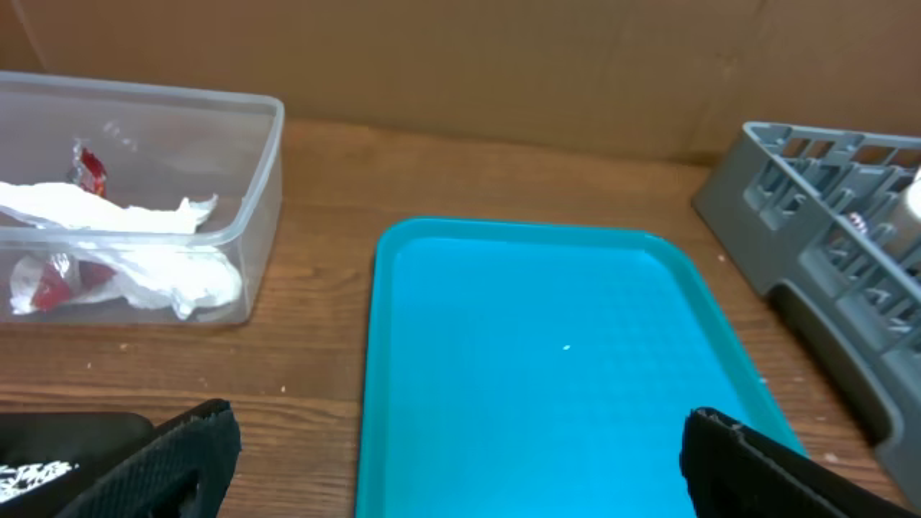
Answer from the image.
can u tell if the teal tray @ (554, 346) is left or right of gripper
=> right
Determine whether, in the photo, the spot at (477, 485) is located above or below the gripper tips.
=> below
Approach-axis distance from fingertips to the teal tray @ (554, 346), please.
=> 236 mm
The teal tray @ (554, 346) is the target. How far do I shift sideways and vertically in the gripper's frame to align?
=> 75 mm right, 154 mm down
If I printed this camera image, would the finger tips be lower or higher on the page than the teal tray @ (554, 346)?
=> lower
